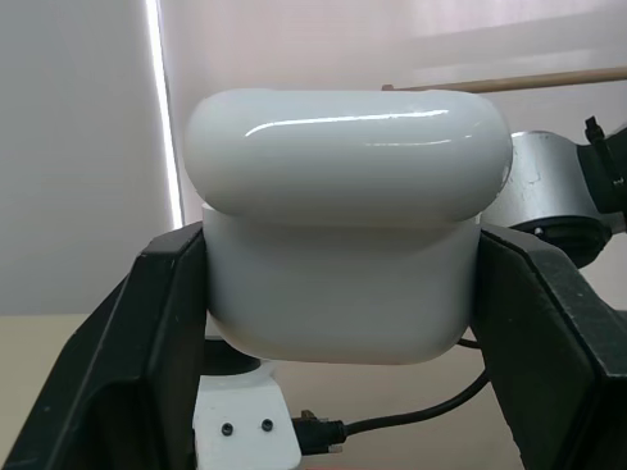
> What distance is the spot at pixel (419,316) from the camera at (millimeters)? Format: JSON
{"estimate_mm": 92}
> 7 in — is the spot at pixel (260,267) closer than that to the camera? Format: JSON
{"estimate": true}
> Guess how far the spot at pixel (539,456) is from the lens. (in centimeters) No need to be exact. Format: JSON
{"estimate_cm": 7}
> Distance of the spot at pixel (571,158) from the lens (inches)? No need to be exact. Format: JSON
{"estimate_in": 11}
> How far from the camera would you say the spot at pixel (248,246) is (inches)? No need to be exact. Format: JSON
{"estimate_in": 3}
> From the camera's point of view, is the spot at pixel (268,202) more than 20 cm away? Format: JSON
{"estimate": false}
